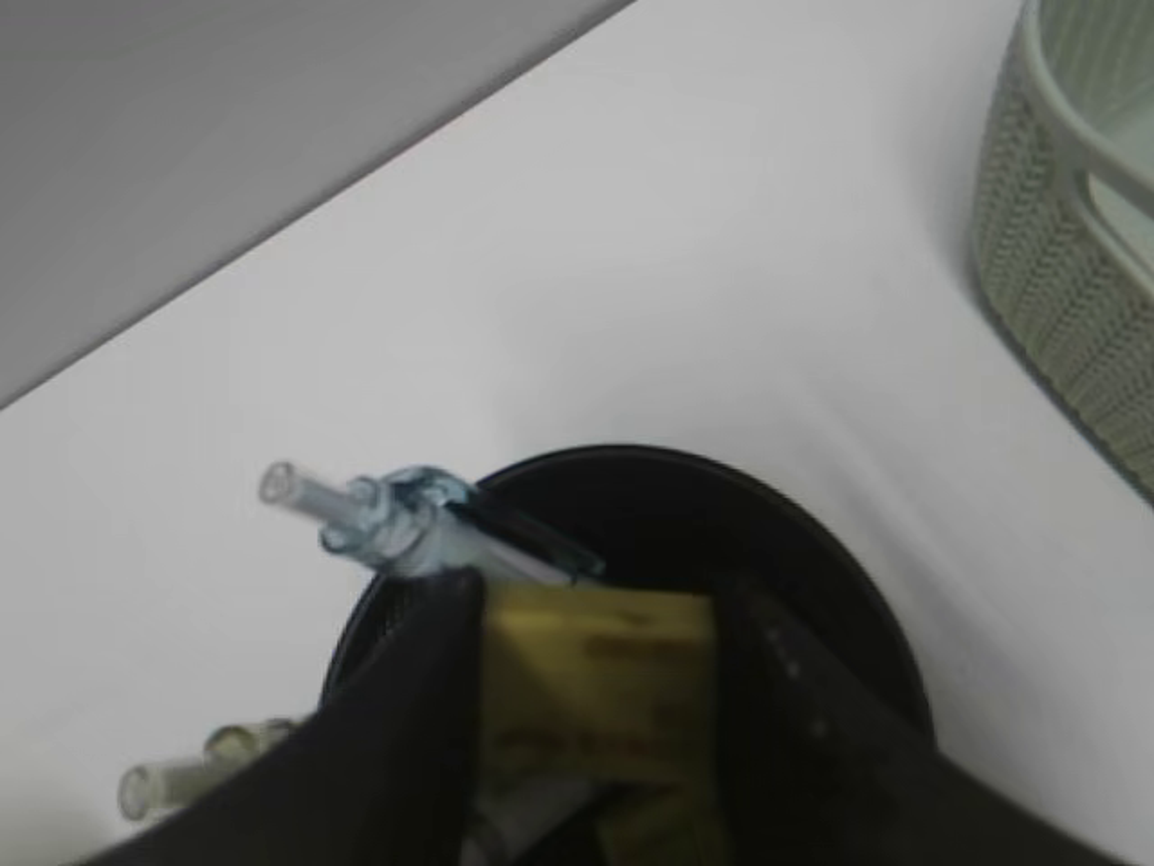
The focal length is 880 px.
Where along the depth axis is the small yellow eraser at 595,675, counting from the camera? approx. 10.9 cm
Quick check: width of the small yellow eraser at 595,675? approx. 2.8 cm
